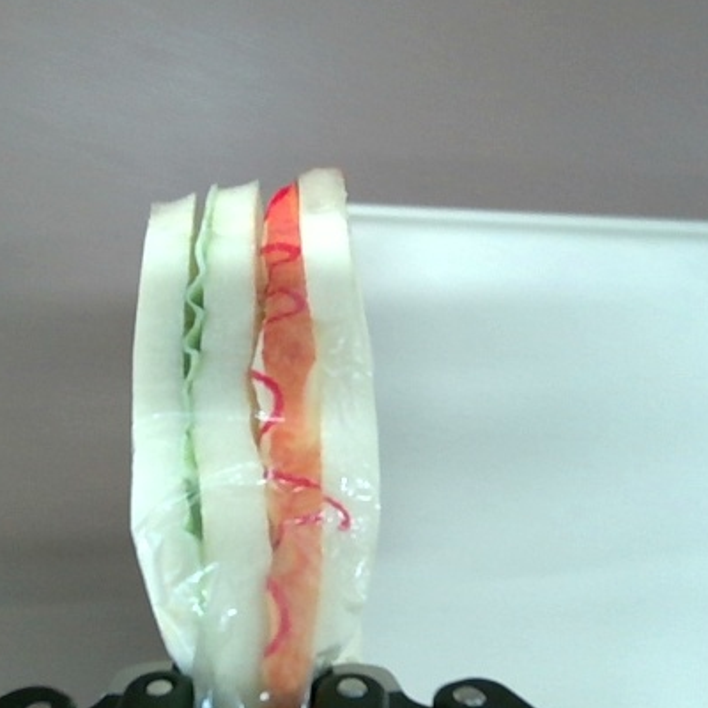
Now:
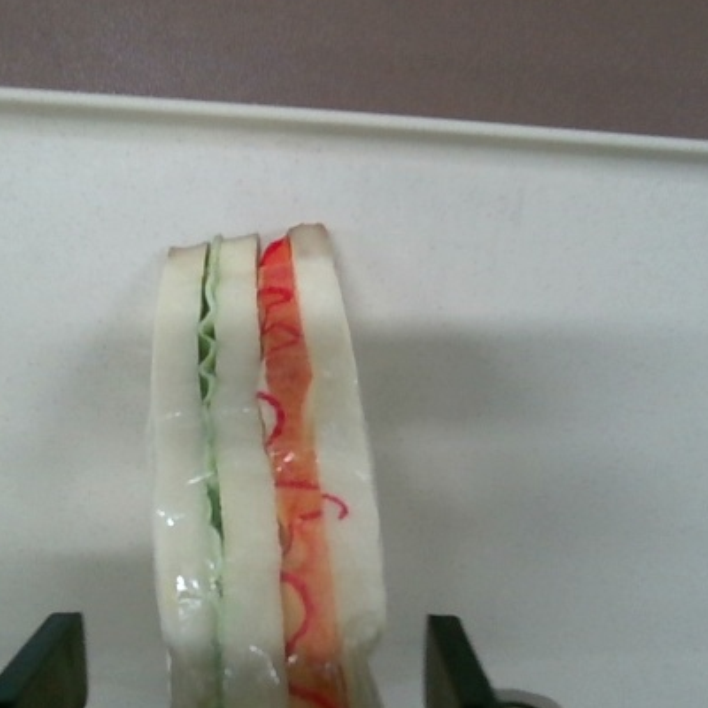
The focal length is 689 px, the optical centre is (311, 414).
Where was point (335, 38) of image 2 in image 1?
[677, 168]
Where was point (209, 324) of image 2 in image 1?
moved
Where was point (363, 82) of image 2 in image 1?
[692, 197]
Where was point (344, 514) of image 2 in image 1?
moved
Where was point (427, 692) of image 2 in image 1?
on the gripper
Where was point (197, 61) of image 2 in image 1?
[587, 185]
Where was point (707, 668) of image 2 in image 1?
out of view
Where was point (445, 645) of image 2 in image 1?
on the gripper
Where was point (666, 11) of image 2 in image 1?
out of view
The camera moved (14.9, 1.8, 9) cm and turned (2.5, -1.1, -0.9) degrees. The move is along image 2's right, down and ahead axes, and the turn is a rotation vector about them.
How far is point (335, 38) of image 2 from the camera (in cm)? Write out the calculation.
Same point in image 1: (677, 168)
Lens distortion: small
Corrected for the turn = (677, 168) rotated by (-2.5, 1.1, 0.9) degrees = (692, 205)
Shift in x = 692 − 335 = 357 px
Pixels from centre = 692 − 311 = 381 px
Depth = (focal length × move right − pixels from centre × move ahead) ÷ shift = (689 × 14.9 − 381 × 9) ÷ 357 = (10266.1 − 3429) ÷ 357 = 6837.1 ÷ 357 = 19.2 cm
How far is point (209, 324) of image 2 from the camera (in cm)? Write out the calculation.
Same point in image 1: it moved, so can't triangulate
Depth by eye ≈ 17.3 cm
